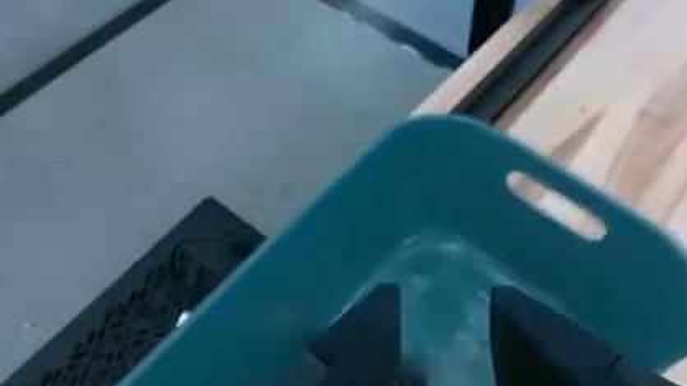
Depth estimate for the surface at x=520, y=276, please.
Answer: 26.0 centimeters.
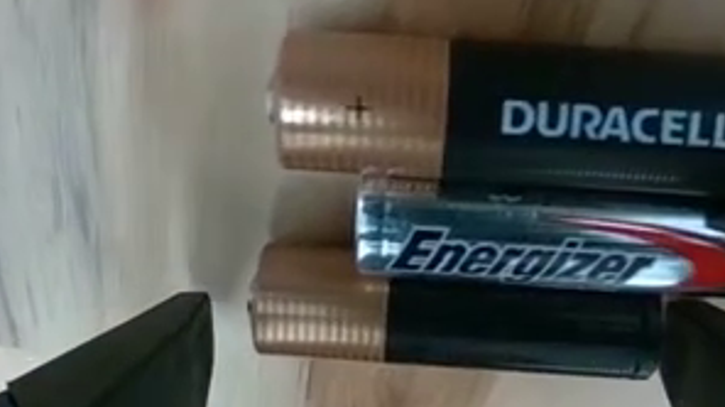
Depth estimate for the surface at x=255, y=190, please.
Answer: 9.3 centimeters.
